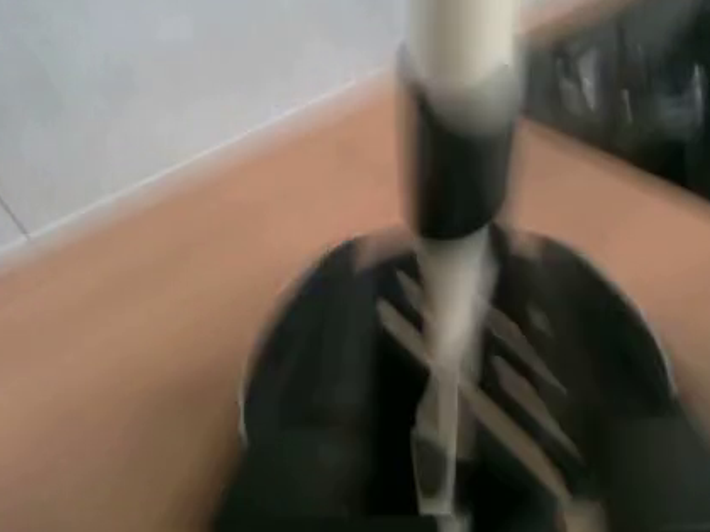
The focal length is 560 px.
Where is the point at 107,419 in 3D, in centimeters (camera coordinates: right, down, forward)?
(-17.6, 11.0, 40.8)

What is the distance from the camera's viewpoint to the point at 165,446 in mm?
388

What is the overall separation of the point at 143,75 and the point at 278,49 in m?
0.15

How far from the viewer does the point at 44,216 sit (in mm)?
557

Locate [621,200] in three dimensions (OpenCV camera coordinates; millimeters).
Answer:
(264, -65, 527)

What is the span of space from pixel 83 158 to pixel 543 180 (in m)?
0.45

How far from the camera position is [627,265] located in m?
0.47

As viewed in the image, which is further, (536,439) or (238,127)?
(238,127)

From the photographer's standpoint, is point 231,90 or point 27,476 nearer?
point 27,476

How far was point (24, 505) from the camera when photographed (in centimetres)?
36.6

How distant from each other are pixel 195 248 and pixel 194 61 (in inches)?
7.31

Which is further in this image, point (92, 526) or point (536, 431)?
point (92, 526)

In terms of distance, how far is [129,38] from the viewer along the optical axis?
0.52 meters

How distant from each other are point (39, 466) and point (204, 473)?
0.11 m

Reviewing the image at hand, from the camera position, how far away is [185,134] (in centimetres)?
59.6

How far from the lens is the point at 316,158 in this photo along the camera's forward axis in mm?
635

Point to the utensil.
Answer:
(451, 122)

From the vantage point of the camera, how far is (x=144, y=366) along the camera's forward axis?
0.44 meters
